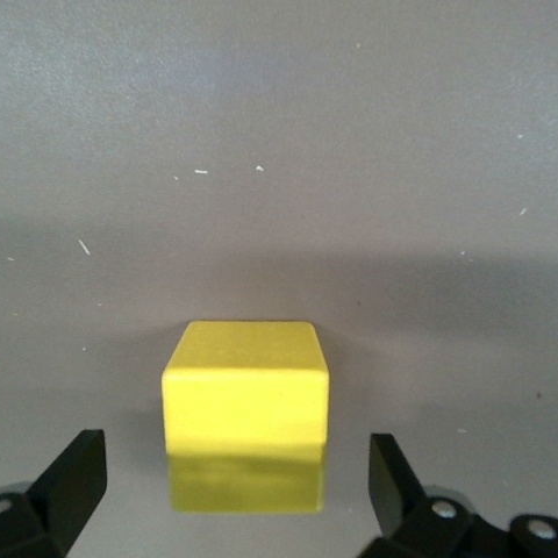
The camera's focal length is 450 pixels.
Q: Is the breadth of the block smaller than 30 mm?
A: no
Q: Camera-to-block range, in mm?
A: 133 mm
